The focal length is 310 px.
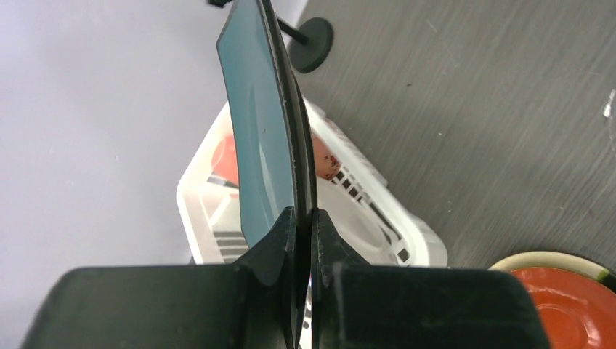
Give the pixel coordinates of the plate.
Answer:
(264, 131)

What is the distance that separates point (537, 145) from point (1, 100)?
74.0cm

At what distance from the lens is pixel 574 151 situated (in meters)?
0.32

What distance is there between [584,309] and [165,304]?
0.38 meters

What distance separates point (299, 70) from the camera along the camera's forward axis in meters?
0.62

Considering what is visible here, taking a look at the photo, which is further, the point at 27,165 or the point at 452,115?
the point at 27,165

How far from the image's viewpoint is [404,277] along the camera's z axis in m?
0.03

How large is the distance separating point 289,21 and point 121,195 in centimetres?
51.2

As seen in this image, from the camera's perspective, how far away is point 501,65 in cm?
38.1

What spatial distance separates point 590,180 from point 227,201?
0.49 metres

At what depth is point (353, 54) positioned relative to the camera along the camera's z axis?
548 mm

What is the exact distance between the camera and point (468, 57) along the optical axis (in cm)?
41.0

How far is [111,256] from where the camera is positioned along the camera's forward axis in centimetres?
69.7

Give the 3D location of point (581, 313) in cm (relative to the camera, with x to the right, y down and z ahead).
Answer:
(24.8, 12.5, 28.1)

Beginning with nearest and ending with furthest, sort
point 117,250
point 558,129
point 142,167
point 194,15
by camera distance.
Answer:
point 558,129 → point 194,15 → point 142,167 → point 117,250

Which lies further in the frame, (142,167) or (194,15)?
(142,167)

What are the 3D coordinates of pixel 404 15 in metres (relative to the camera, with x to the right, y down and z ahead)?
(0.152, -0.250, 0.489)

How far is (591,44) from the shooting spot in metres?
0.33
